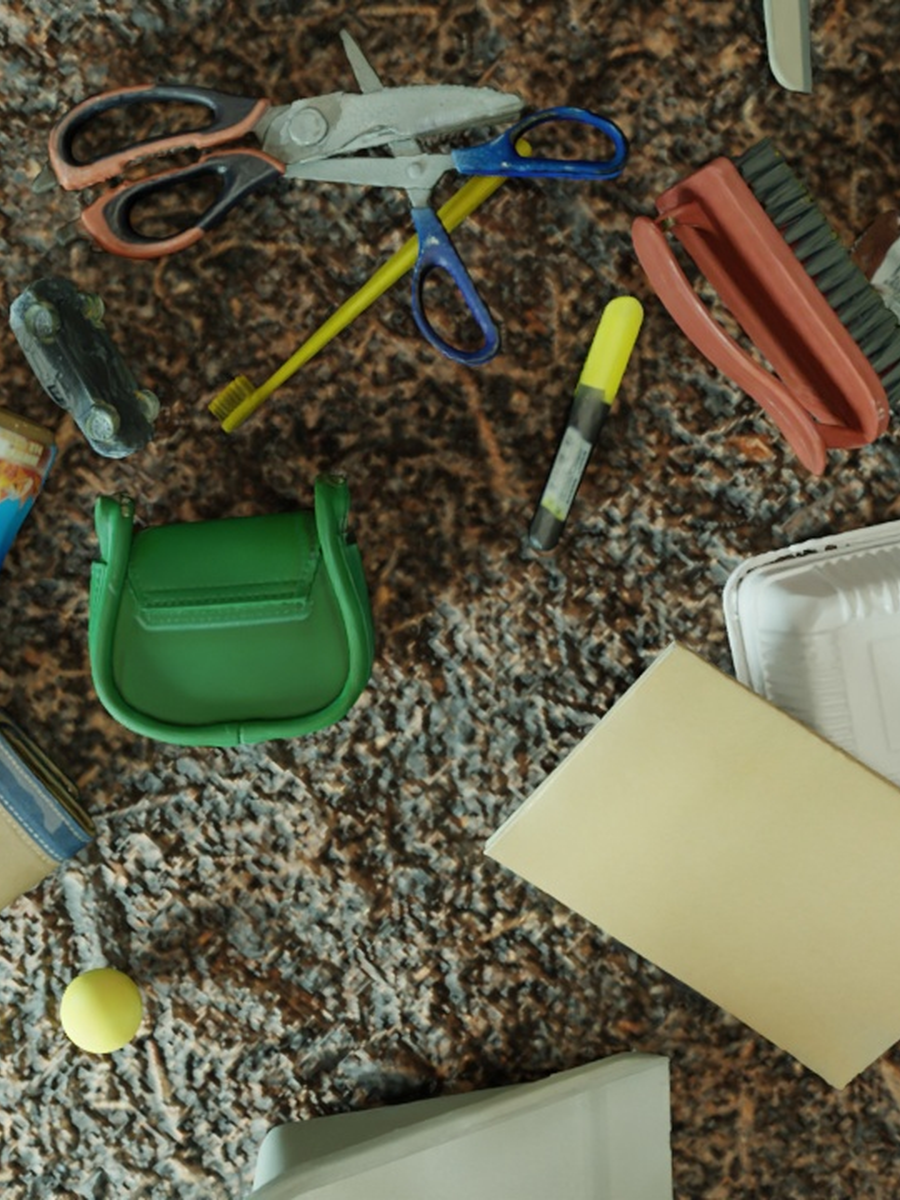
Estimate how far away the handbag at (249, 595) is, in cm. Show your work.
Edge pixels: (87, 612), (371, 612)
Actual span across the view ≈ 13.1 cm
Span in pixels = 371 - 87 = 284 px
Focal length ≈ 1530 px
Distance from the camera = focal length · actual span / span in pixels = 1530 · 13.1 / 284 = 70.6 cm
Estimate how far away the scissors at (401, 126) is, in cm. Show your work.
Edge pixels: (262, 133), (626, 159)
Actual span across the view ≈ 16.5 cm
Span in pixels = √((626 - 262)² + (159 - 133)²) = 365 px
Distance from the camera = focal length · actual span / span in pixels = 1530 · 16.5 / 365 = 69.2 cm
